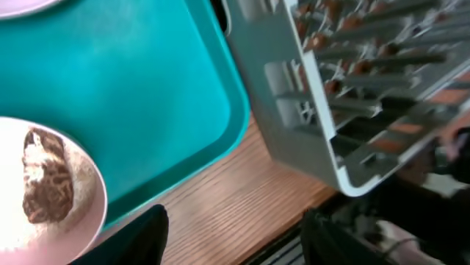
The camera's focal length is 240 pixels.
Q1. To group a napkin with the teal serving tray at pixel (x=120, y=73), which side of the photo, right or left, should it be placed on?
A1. Left

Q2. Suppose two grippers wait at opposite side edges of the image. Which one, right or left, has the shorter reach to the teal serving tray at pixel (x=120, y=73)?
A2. Left

